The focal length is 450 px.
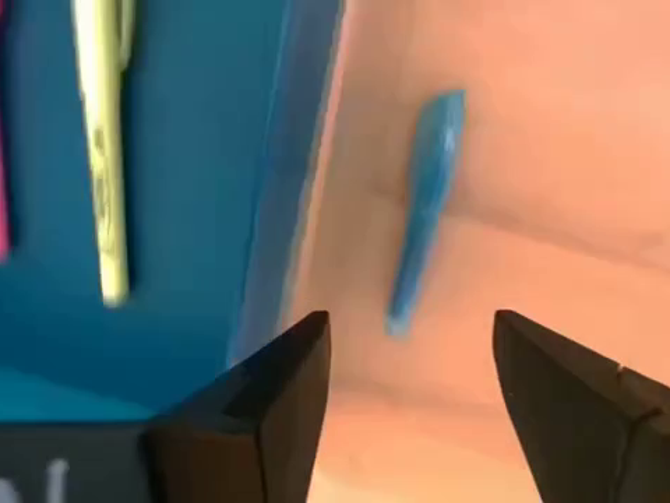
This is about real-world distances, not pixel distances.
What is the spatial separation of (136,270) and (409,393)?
0.12 m

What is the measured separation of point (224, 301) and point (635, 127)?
16.0 cm

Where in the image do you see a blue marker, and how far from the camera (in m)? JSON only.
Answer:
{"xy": [420, 210], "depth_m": 0.157}

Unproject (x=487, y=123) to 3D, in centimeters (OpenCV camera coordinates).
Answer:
(5.1, -4.2, 14.6)

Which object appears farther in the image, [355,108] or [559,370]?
[355,108]

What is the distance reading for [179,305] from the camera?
187 mm

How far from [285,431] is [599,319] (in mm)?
137

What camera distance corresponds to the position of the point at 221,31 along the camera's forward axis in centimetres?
15.4

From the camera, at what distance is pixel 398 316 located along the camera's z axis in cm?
17.0

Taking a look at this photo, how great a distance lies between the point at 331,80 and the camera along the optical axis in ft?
0.50

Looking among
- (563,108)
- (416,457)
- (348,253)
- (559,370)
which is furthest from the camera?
(416,457)

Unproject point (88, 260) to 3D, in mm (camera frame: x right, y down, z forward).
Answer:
(-98, 4, 189)

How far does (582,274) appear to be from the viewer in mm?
154

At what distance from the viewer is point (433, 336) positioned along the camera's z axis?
17.2 cm

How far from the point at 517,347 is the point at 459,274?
0.249 feet

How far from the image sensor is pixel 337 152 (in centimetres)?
15.8

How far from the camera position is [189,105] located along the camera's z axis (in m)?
0.16

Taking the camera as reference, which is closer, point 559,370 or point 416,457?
point 559,370
